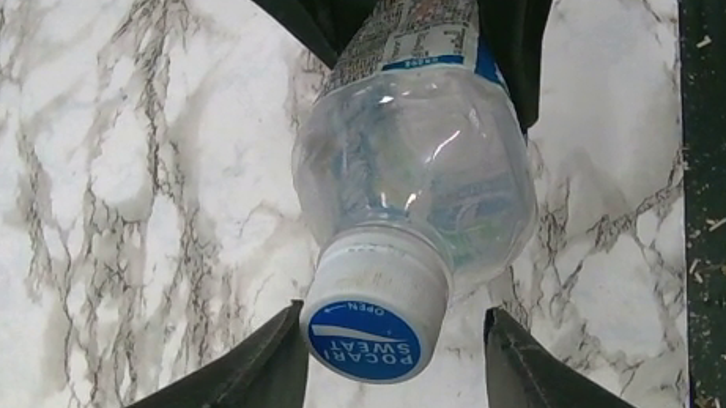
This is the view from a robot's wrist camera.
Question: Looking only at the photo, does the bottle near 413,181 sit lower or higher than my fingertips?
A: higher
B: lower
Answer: A

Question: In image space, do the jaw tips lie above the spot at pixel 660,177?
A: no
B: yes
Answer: A

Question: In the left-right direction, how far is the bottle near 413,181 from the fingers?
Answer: 0.4 centimetres to the right.

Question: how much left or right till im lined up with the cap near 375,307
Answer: 0.3 centimetres to the left.

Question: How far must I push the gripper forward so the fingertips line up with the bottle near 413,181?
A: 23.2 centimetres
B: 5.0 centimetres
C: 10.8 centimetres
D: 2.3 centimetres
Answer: D

